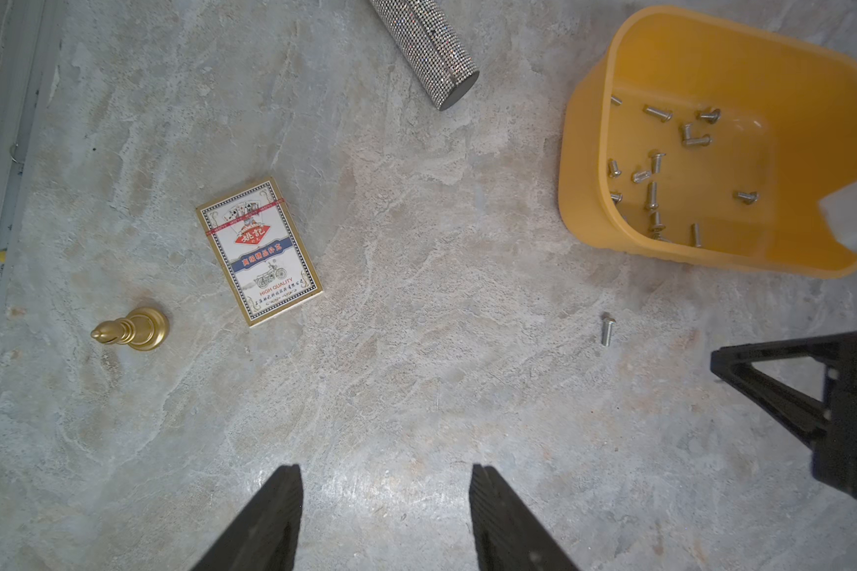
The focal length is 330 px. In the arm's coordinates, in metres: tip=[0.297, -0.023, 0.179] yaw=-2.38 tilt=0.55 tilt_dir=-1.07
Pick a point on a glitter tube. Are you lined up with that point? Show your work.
Glitter tube: pixel (420, 35)
Where the gripper would land: (359, 367)
Gap right in the image ≈ 0.041 m
Gap up in the image ≈ 0.225 m
Image right, in the arm's axes = (cos(yaw), sin(yaw)) = (cos(-2.38), sin(-2.38)) = (-0.724, -0.690)
Image up, in the arm's axes = (-sin(yaw), cos(yaw)) = (0.690, -0.724)
Move = gap right × image right + gap up × image up = 0.041 × (-0.724, -0.690) + 0.225 × (0.690, -0.724) = (0.126, -0.191) m
Target = tip + move = (0.297, -0.023) + (0.126, -0.191) = (0.423, -0.214) m
Length of the move = √(0.126² + (-0.191)²) = 0.229 m
Lined up (within 0.02 m)? 0.229 ≥ 0.02, so no
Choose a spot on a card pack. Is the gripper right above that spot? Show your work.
Card pack: pixel (258, 250)
Where the gripper would land: (359, 367)
Gap right in the image ≈ -0.072 m
Gap up in the image ≈ 0.081 m
Image right, in the arm's axes = (cos(yaw), sin(yaw)) = (cos(-2.38), sin(-2.38)) = (-0.724, -0.690)
Image up, in the arm's axes = (-sin(yaw), cos(yaw)) = (0.690, -0.724)
Move = gap right × image right + gap up × image up = -0.072 × (-0.724, -0.690) + 0.081 × (0.690, -0.724) = (0.108, -0.009) m
Target = tip + move = (0.297, -0.023) + (0.108, -0.009) = (0.405, -0.032) m
Length of the move = √(0.108² + (-0.009)²) = 0.108 m
Lined up (within 0.02 m)? 0.108 ≥ 0.02, so no
